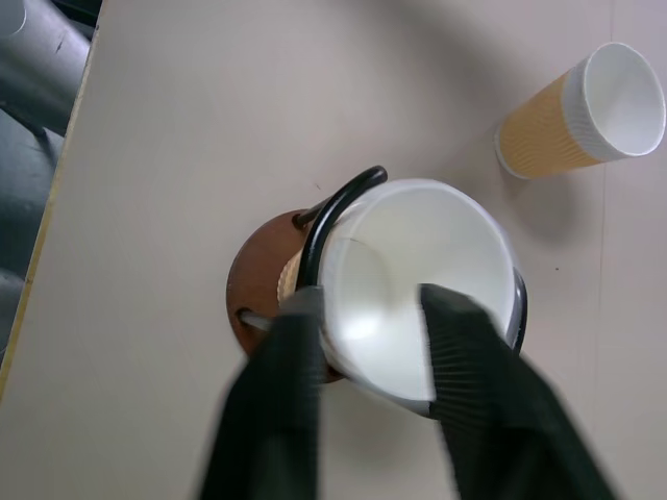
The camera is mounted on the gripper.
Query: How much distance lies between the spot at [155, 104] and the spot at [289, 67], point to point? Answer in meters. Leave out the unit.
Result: 0.089
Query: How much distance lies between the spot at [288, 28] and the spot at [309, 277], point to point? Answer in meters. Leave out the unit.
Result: 0.210
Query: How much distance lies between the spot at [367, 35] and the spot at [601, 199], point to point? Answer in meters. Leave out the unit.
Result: 0.248
